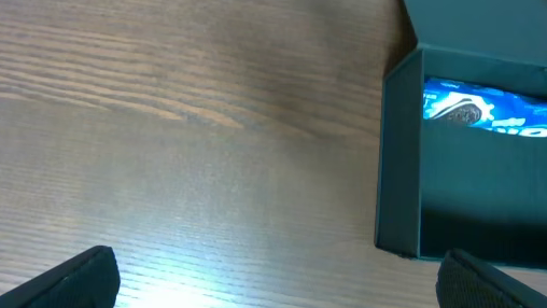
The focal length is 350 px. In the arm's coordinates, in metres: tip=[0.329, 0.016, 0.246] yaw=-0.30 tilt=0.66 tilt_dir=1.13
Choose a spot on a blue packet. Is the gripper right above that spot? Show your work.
Blue packet: at (491, 109)
Spot straight below the gripper: (246, 226)
Gap right in the image ~ 0.231 m
Gap up in the image ~ 0.112 m
Image right, in the arm's axes = (cos(yaw), sin(yaw)) = (cos(-0.30), sin(-0.30)) = (0.955, -0.296)
Image up, in the arm's axes = (-sin(yaw), cos(yaw)) = (0.296, 0.955)
Move = gap right * image right + gap up * image up = 0.231 * (0.955, -0.296) + 0.112 * (0.296, 0.955) = (0.254, 0.039) m
Goal = tip + move = (0.329, 0.016) + (0.254, 0.039) = (0.583, 0.055) m
Length of the move = sqrt(0.254**2 + 0.039**2) = 0.257 m
Lined up (within 0.02 m)? 0.257 >= 0.02, so no
